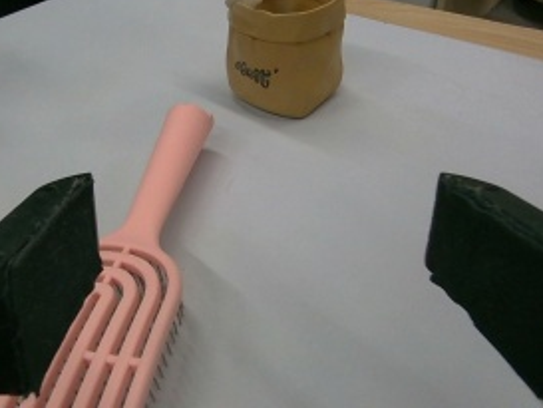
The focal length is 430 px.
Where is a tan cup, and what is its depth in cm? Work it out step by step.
Location: (285, 34)
Edge pixels: (229, 40), (341, 47)
Span in the image = √((341 - 229)² + (47 - 40)²) = 112 px
Real span ≈ 7.4 cm
Distance from the camera = focal length · real span / span in the image = 430 · 7.4 / 112 = 28.4 cm
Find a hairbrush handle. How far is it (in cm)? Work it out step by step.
Location: (187, 124)
Edge pixels: (148, 167), (182, 183)
Span in the image = √((182 - 148)² + (183 - 167)²) = 38 px
Real span ≈ 2.1 cm
Distance from the camera = focal length · real span / span in the image = 430 · 2.1 / 38 = 23.8 cm
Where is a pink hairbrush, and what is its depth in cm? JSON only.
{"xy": [102, 369], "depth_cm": 15.2}
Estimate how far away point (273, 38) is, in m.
0.27
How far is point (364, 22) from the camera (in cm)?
40.8
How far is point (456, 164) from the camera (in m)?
0.25
